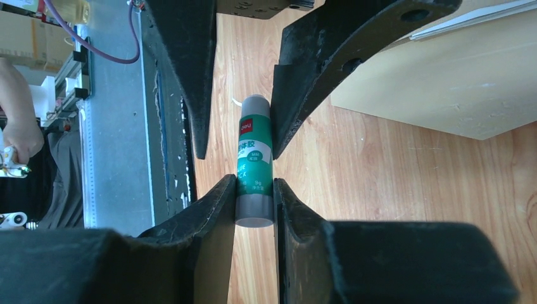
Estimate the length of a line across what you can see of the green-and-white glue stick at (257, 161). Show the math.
True size ≈ 1.8 cm
Opposite edges: (238, 161), (271, 161)
Size in pixels = 271 - 238 = 33 px
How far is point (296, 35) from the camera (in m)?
0.133
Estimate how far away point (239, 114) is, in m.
0.338
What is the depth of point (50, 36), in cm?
338.3
